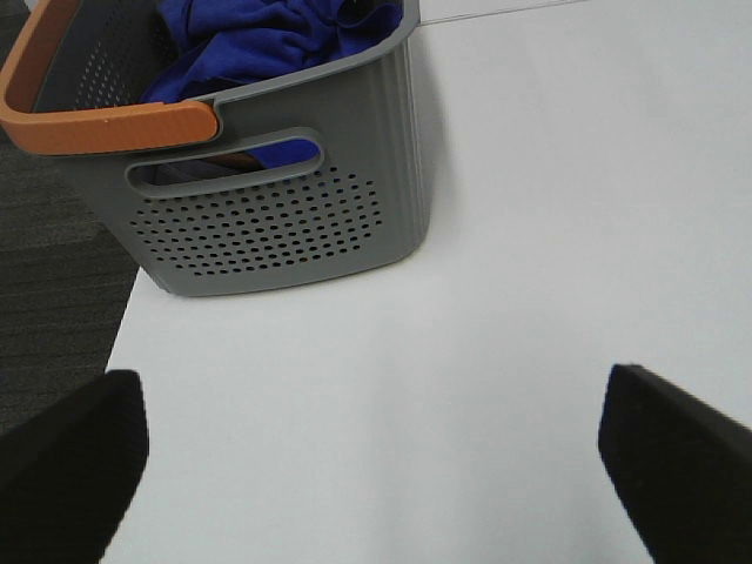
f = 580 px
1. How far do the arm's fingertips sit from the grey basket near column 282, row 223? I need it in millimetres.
Close to 289 millimetres.
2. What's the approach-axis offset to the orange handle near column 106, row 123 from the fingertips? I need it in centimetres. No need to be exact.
Roughly 22 centimetres ahead of the tips.
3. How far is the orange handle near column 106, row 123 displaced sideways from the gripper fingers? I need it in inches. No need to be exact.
Should be 6 inches to the left.
